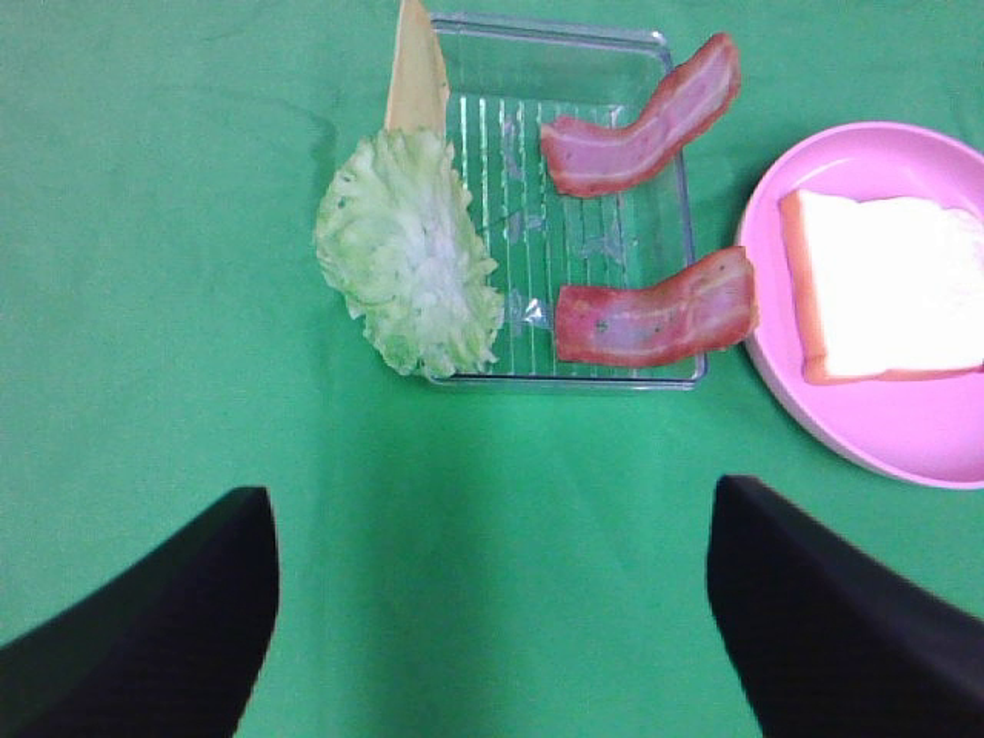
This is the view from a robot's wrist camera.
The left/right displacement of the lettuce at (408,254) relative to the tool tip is 3 cm left.
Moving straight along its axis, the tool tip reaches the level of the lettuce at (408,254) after 22 cm.
